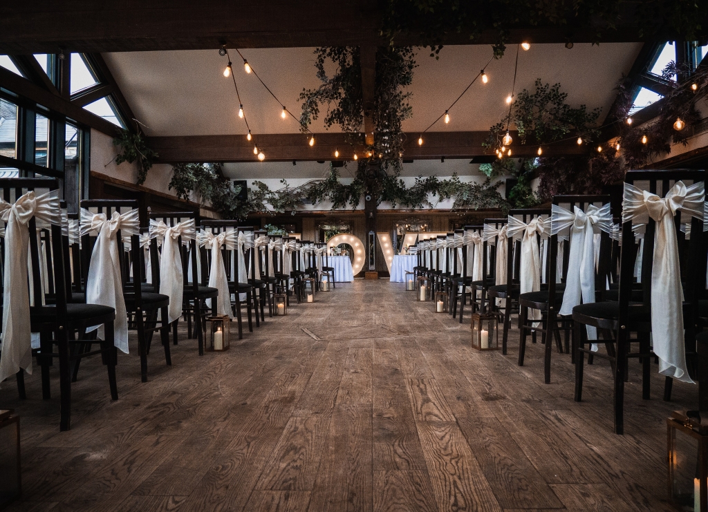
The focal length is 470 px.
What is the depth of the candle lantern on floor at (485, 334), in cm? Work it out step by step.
Edges: (484, 313), (484, 349)
Actual span ~ 26.4 cm
Span in pixels = 349 - 313 = 36 px
Distance = focal length * actual span / span in pixels = 470 * 26.4 / 36 = 344.7 cm
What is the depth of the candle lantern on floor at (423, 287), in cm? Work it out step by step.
Edges: (423, 276), (424, 301)
Actual span ~ 40.7 cm
Span in pixels = sqrt((424 - 423)**2 + (301 - 276)**2) = 25 px
Distance = focal length * actual span / span in pixels = 470 * 40.7 / 25 = 765.2 cm
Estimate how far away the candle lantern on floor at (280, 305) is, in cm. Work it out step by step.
Edges: (279, 293), (279, 315)
Actual span ~ 26.6 cm
Span in pixels = 315 - 293 = 22 px
Distance = focal length * actual span / span in pixels = 470 * 26.6 / 22 = 568.3 cm
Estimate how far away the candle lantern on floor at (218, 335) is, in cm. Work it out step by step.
Edges: (218, 315), (217, 351)
Actual span ~ 26.5 cm
Span in pixels = sqrt((218 - 217)**2 + (351 - 315)**2) = 36 px
Distance = focal length * actual span / span in pixels = 470 * 26.5 / 36 = 346.0 cm
